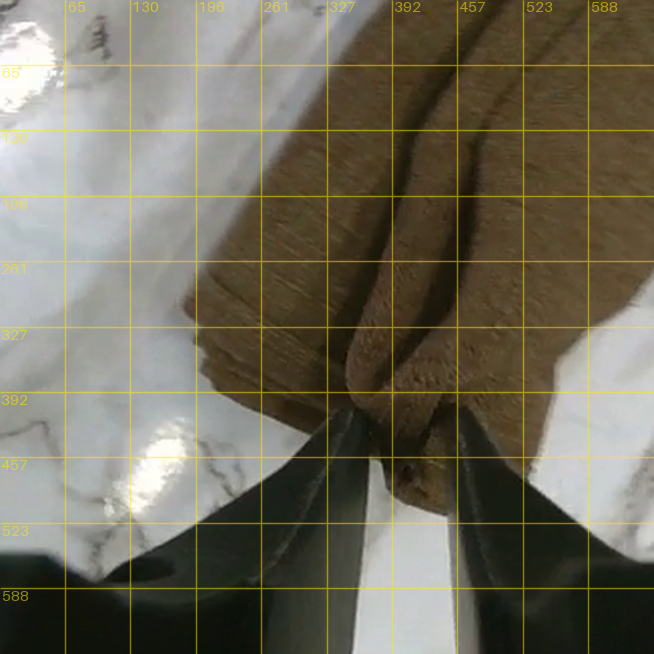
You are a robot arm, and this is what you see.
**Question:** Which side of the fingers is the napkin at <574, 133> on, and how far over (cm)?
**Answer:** right: 3.7 cm

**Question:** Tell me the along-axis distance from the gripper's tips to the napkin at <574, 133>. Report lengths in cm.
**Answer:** about 6.4 cm

